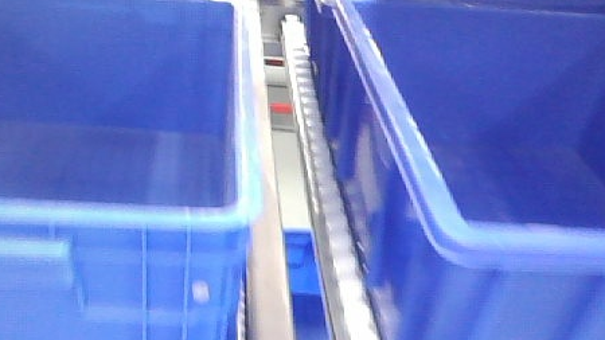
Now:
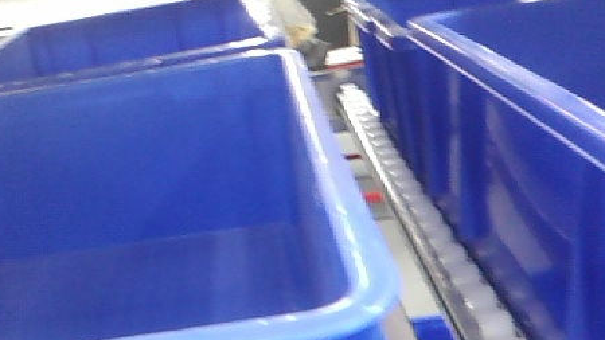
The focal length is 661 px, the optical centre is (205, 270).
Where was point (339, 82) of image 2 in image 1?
[285, 11]
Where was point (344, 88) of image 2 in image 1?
[288, 18]
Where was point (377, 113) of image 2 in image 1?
[307, 52]
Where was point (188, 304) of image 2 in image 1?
[131, 187]
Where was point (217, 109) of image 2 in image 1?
[178, 36]
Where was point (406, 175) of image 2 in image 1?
[315, 115]
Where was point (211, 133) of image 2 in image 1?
[170, 54]
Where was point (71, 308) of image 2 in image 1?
[39, 172]
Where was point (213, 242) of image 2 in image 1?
[155, 140]
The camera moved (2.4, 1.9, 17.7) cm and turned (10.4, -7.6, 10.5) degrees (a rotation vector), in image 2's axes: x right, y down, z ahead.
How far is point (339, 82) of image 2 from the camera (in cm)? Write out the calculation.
In image 1: (285, 11)
Lens distortion: small
Without the rotation = (285, 11) rotated by (-10.4, 7.6, -10.5) degrees = (332, 120)
Disparity in y = 120 - 82 = 38 px
Pixels from centre = 120 - 270 = -150 px
Depth = (focal length · move down - pixels from centre · move ahead) / disparity = (661 · 1.9 - (-150) · 17.7) / 38 = (1255.9 - (-2655)) / 38 = 3910.9 / 38 = 102.9 cm
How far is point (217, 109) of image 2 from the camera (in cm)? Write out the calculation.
In image 1: (178, 36)
Lens distortion: small
Without the rotation = (178, 36) rotated by (-10.4, 7.6, -10.5) degrees = (235, 164)
Disparity in y = 164 - 109 = 55 px
Pixels from centre = 164 - 270 = -106 px
Depth = (focal length · move down - pixels from centre · move ahead) / disparity = (661 · 1.9 - (-106) · 17.7) / 55 = (1255.9 - (-1876.2)) / 55 = 3132.1 / 55 = 56.9 cm
